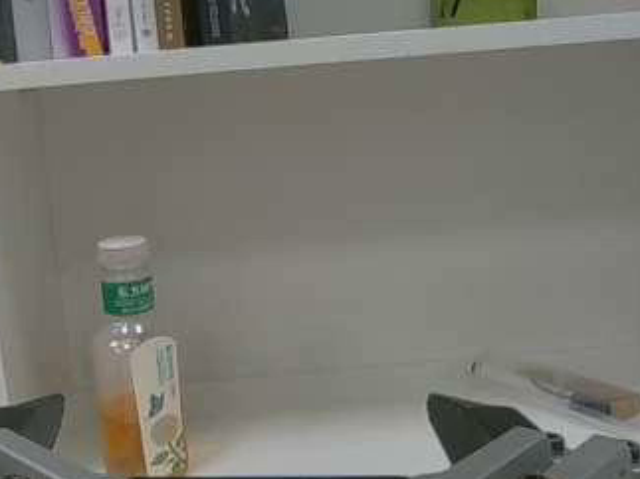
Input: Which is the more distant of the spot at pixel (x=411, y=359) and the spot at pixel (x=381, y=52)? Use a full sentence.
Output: Between the spot at pixel (x=411, y=359) and the spot at pixel (x=381, y=52), the object deeper in the scene is the spot at pixel (x=411, y=359).
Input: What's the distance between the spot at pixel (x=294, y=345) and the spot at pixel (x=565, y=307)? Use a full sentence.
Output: The segment joining the spot at pixel (x=294, y=345) and the spot at pixel (x=565, y=307) has a length of 29.4 centimetres.
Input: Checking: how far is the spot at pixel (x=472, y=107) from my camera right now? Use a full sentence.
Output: The z-distance from the camera to the spot at pixel (x=472, y=107) is 82.4 centimetres.
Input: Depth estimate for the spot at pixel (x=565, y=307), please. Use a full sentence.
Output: Relative to the camera, the spot at pixel (x=565, y=307) sits at a depth of 88.4 centimetres.
